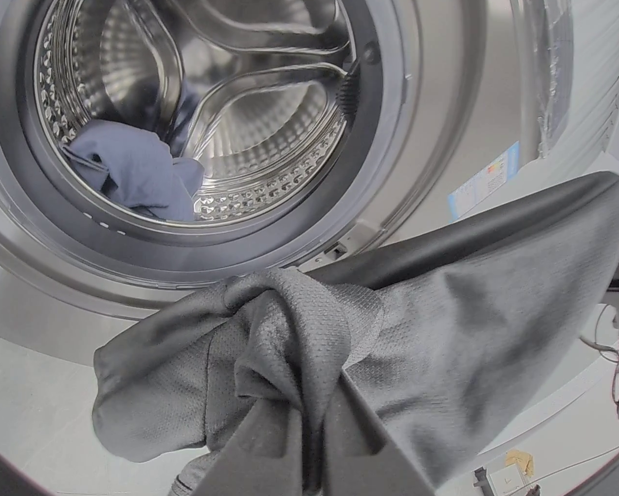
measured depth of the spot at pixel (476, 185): 10.1 in.
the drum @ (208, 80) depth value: 13.1 in.
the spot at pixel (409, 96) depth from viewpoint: 6.3 in.
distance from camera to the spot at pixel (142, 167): 10.3 in.
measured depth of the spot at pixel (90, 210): 7.9 in.
